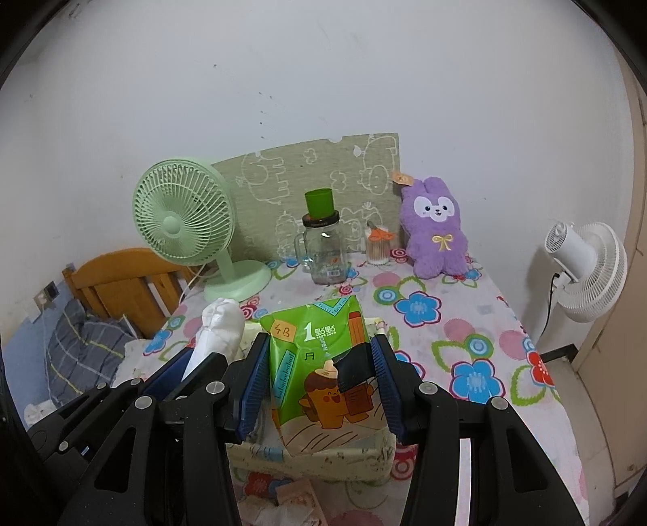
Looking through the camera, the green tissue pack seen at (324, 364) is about 11.0 cm away.
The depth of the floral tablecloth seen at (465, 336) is 32.8 cm.
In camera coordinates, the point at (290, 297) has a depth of 49.8 cm.
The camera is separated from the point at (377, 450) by 14.3 cm.
